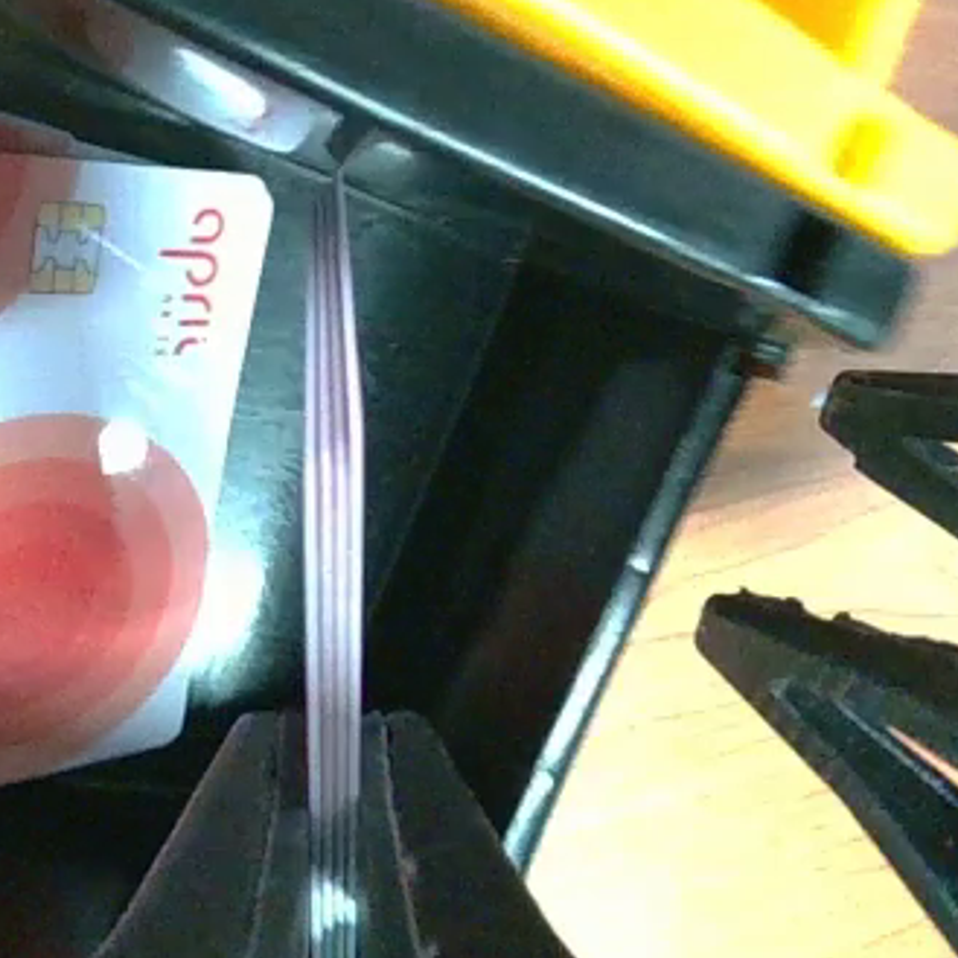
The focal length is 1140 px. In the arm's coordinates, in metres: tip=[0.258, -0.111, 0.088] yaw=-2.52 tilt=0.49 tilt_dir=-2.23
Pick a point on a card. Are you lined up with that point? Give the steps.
Card: pixel (39, 318)
Where the gripper would land: (108, 513)
Offset right in the image ≈ -0.007 m
Offset up in the image ≈ 0.027 m
Image right, in the arm's axes = (cos(yaw), sin(yaw)) = (cos(-2.52), sin(-2.52)) = (-0.813, -0.582)
Image up, in the arm's axes = (-sin(yaw), cos(yaw)) = (0.582, -0.813)
Move = offset right × image right + offset up × image up = -0.007 × (-0.813, -0.582) + 0.027 × (0.582, -0.813) = (0.021, -0.018) m
New position = tip + move = (0.258, -0.111) + (0.021, -0.018) = (0.279, -0.129) m
Distance to move = √(0.021² + (-0.018)²) = 0.028 m
Lined up (within 0.02 m)? 0.028 ≥ 0.02, so no
